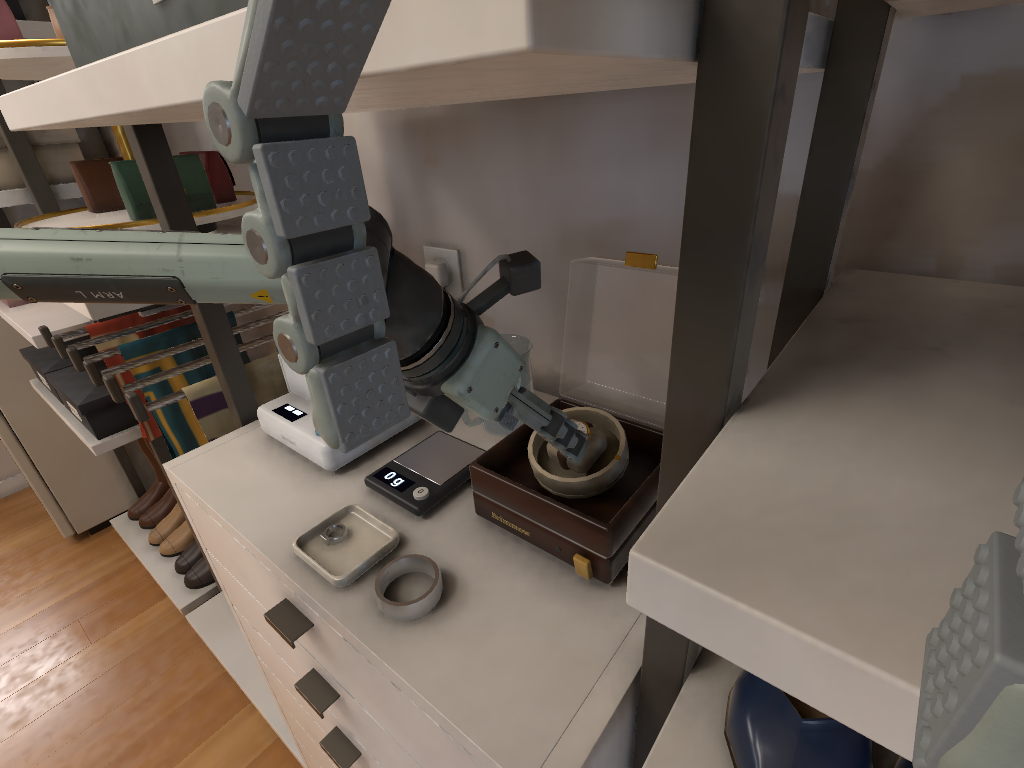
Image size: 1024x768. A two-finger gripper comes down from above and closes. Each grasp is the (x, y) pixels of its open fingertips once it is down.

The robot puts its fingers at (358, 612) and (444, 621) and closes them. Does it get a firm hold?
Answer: No

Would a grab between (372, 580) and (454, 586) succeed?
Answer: Yes

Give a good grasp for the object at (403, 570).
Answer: [[364, 606], [451, 578]]

